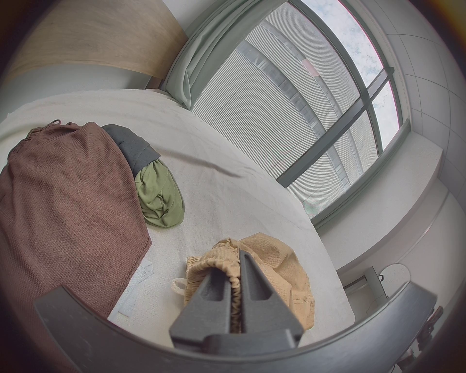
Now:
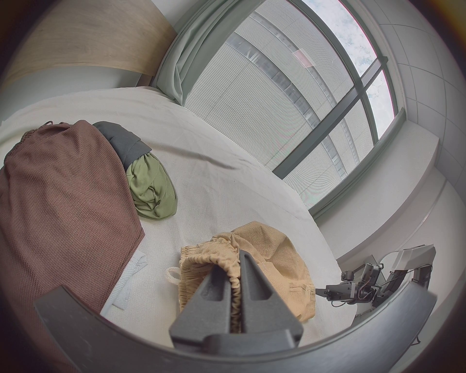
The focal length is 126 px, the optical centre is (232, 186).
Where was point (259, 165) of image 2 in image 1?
[264, 173]
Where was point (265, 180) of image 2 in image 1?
[270, 189]
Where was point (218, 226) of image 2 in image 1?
[223, 236]
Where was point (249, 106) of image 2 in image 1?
[256, 114]
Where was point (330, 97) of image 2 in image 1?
[336, 107]
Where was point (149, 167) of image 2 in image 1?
[158, 174]
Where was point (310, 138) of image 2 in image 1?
[315, 148]
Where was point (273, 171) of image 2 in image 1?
[277, 180]
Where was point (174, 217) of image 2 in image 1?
[181, 226]
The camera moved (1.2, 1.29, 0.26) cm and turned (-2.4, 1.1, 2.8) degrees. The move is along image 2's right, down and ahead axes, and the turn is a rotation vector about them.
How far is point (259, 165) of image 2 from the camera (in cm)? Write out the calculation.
In image 1: (264, 173)
Lens distortion: small
Corrected for the turn = (264, 173) rotated by (2.4, -1.1, -2.8) degrees = (261, 166)
Disparity in x = 261 - 259 = 2 px, too small to triangulate
Estimated depth: about 112.9 cm
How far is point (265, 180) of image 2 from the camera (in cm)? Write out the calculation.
In image 1: (270, 189)
Lens distortion: small
Corrected for the turn = (270, 189) rotated by (2.4, -1.1, -2.8) degrees = (267, 182)
Disparity in x = 267 - 265 = 2 px, too small to triangulate
Estimated depth: about 89.7 cm
